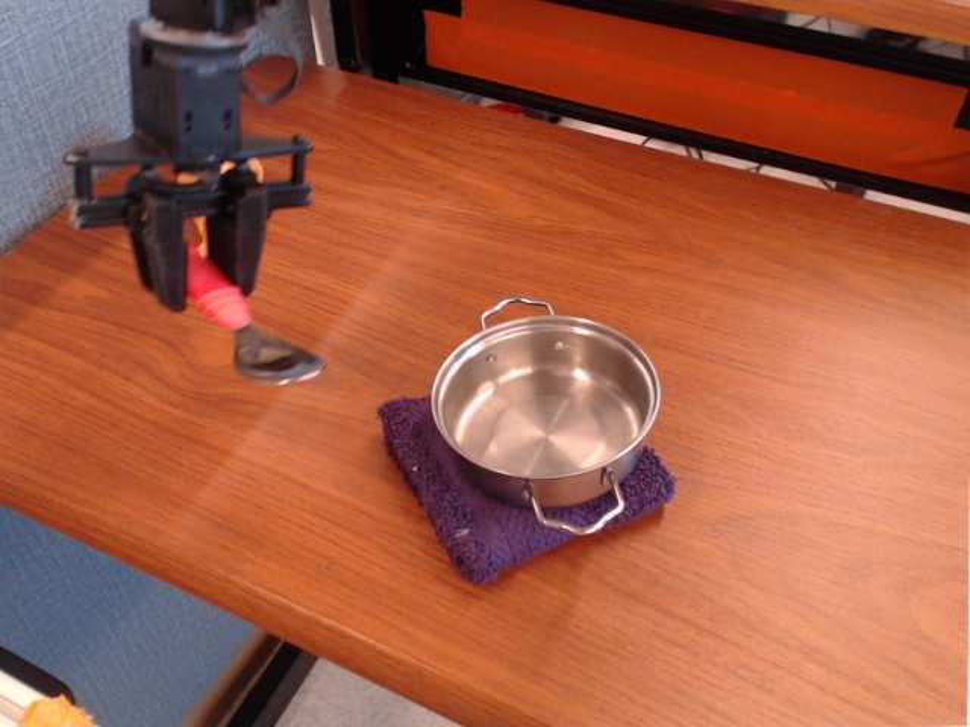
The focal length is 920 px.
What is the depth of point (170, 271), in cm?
37.5
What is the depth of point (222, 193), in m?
0.384
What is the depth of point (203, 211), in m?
0.383
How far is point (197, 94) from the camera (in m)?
0.354
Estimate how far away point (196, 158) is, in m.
0.363
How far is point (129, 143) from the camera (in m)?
0.367
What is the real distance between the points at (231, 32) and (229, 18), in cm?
0.5
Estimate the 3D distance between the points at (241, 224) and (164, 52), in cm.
7.4
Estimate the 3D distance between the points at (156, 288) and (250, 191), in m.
0.060
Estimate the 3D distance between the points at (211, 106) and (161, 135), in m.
0.024
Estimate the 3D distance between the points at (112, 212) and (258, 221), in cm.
5.8
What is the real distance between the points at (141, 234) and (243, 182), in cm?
4.7
